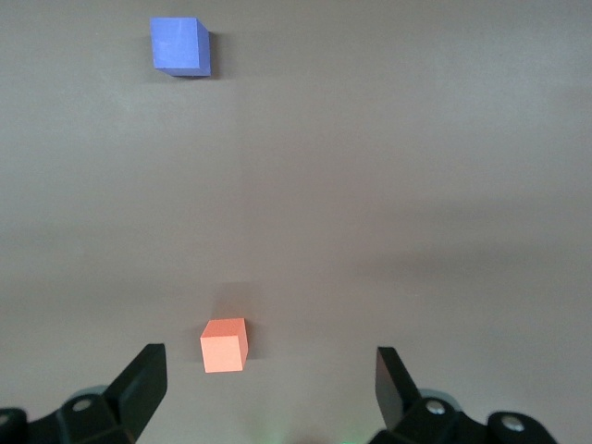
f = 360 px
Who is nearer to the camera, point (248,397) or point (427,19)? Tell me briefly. It looks like point (427,19) is nearer.
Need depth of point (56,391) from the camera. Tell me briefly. About 65.0 cm from the camera.
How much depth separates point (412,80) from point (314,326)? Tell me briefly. About 9.5 cm further away.
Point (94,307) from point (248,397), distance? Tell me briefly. Best guess: 31.4 cm.
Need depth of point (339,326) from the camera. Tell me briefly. Somewhere near 61.8 cm.
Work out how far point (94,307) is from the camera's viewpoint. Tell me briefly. Somewhere near 61.0 cm.
